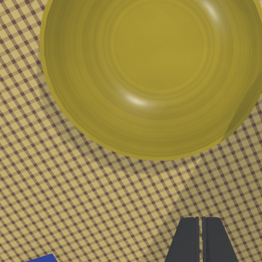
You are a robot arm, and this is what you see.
### If I'm looking through this camera, how far away is the bowl at (x=154, y=55) in mm? Just the number.
329

### How far is point (x=259, y=41) from where the picture was taken in mm? Just the number.
281

### Taking depth into account, what's the distance between point (x=29, y=59) and the bowl at (x=154, y=55) in mm? Just the number.
102

